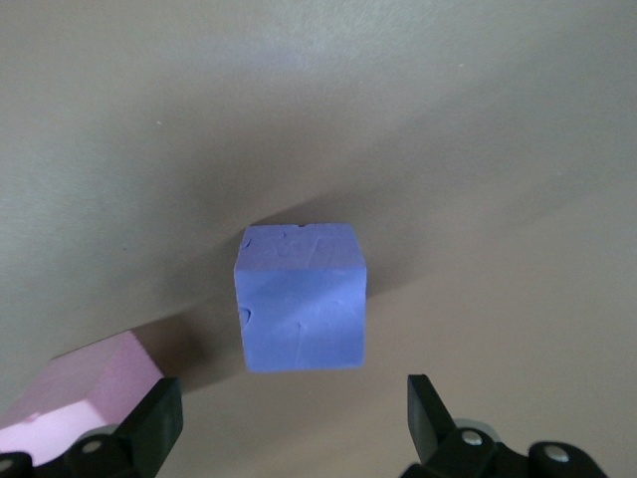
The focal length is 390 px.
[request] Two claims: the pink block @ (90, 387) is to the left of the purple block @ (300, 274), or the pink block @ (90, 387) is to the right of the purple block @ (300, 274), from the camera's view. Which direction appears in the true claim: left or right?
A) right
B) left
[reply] B)
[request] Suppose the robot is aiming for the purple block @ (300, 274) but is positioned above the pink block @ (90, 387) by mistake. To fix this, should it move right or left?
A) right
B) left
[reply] A)
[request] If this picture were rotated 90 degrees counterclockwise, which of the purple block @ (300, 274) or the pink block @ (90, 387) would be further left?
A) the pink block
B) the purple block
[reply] B)
